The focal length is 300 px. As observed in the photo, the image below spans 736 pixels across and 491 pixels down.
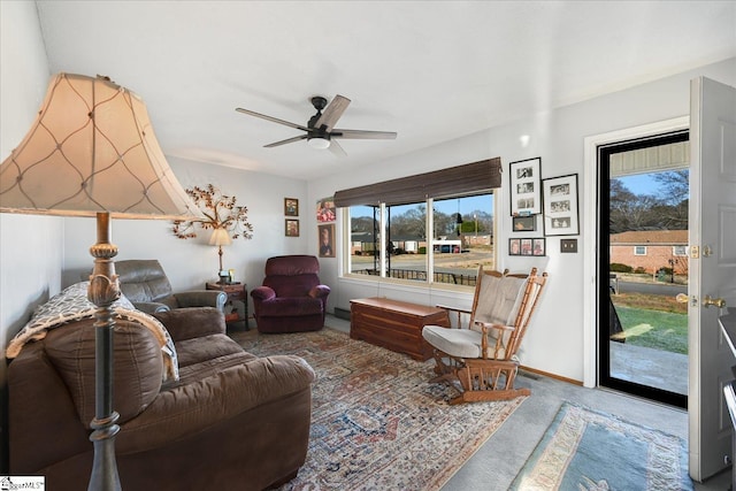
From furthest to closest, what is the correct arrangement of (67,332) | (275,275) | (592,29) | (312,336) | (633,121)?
(275,275) > (312,336) > (633,121) > (592,29) > (67,332)

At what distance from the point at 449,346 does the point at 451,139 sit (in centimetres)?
240

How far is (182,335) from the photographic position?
2.48 m

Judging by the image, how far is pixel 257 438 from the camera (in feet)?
4.56

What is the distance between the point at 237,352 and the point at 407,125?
2655 mm

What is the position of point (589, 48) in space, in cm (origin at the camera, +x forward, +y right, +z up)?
(194, 142, 126)

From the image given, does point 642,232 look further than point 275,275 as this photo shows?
No

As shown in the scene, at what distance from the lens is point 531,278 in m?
2.40

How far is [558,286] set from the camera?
9.09 ft

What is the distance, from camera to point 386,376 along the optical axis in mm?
2816

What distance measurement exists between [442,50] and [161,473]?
8.56 feet

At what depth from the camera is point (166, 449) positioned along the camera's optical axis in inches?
45.9

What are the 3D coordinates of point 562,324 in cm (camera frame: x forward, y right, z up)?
(275, 177, -72)

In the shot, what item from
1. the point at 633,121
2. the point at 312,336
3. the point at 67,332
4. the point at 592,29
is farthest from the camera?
the point at 312,336

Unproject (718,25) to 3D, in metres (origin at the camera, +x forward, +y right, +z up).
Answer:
(1.75, 2.02, 1.27)

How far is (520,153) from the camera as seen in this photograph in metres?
3.03

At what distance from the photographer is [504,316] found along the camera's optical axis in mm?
2686

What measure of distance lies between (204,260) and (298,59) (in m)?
3.52

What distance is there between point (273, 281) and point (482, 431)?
3.60 meters

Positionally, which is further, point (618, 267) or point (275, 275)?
point (275, 275)

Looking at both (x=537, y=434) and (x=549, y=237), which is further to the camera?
(x=549, y=237)

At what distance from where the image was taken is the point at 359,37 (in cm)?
183

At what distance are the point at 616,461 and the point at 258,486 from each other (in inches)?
77.5
